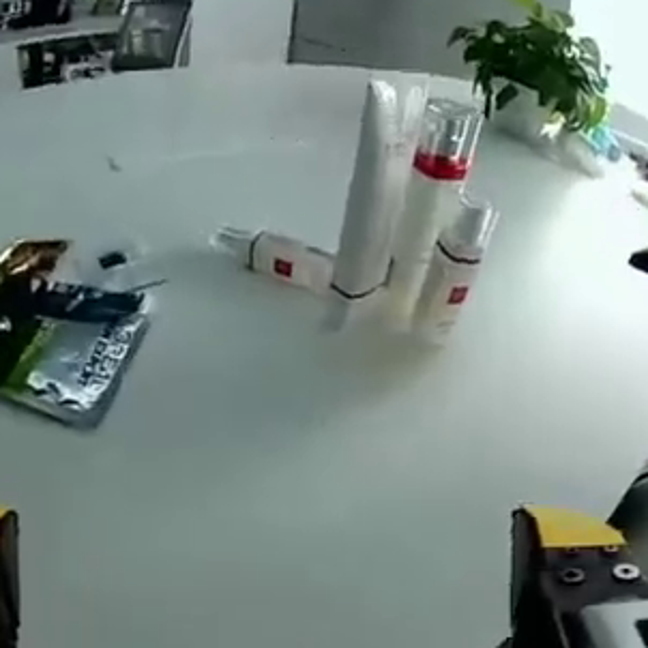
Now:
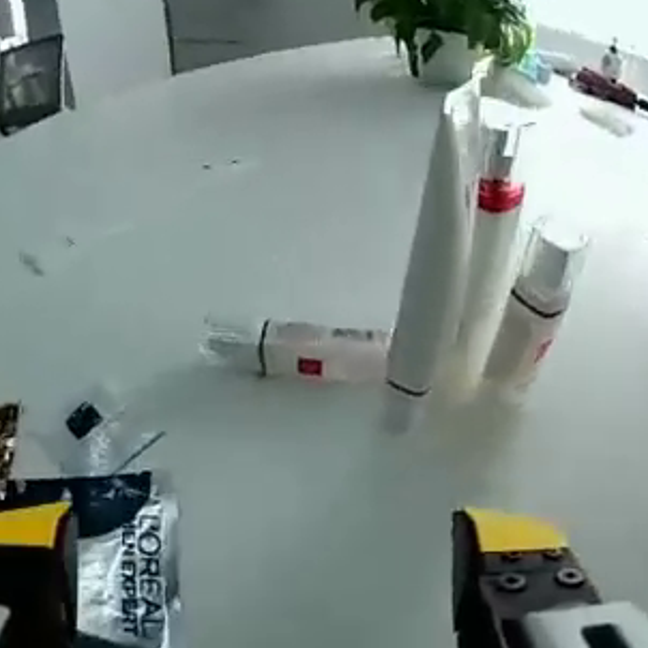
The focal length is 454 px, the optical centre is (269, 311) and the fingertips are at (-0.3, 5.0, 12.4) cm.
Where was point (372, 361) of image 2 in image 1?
[329, 276]
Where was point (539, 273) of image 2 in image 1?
[457, 228]
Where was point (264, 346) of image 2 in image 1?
[255, 246]
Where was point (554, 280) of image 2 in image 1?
[466, 233]
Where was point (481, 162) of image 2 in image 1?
[422, 134]
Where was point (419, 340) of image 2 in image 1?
[352, 252]
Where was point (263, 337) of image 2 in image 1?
[256, 240]
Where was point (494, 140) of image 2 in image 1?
[445, 125]
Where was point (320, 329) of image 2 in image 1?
[298, 244]
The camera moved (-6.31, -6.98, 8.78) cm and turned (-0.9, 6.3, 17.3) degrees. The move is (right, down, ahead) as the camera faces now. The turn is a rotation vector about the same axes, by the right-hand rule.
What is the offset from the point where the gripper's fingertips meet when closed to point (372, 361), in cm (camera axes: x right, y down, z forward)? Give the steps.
Same point in image 1: (329, 276)
Lens distortion: small
Without the rotation = (329, 276) rotated by (0.9, -6.3, -17.3) degrees = (265, 260)
Parallax in x = 265 − 372 = -107 px
Pixels from centre = 265 − 269 = -4 px
Depth = (focal length × move right − pixels from centre × move ahead) ÷ parallax = (454 × (-6.31) − (-4) × 8.78) ÷ (-107) = (-2864.74 − (-35.12)) ÷ (-107) = -2829.62 ÷ (-107) = 26.4 cm
Right of the camera = (x − centre x) × depth ÷ focal length = (372 − 269) × 26.4 ÷ 454 = 6.0 cm
Down from the camera = (y − centre y) × depth ÷ focal length = (361 − 311) × 26.4 ÷ 454 = 2.9 cm
Offset = (right, down, depth) − fingertips = (6.0, 2.9, 26.4) − (-0.3, 5.0, 12.4) = (6.3, -2.1, 14.0) cm
If I closed now, would that point be between the fingertips? no
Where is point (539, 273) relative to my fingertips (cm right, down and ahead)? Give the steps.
Same point in image 1: (457, 228)
Lens distortion: too large to triangulate
Depth by eye ≈ 19.2 cm
Right of the camera ≈ 13.1 cm
Down from the camera ≈ -1.8 cm
Offset = (right, down, depth) − fingertips = (13.1, -1.8, 19.2) − (-0.3, 5.0, 12.4) = (13.4, -6.8, 6.8) cm
If I closed now, would that point be between the fingertips? no
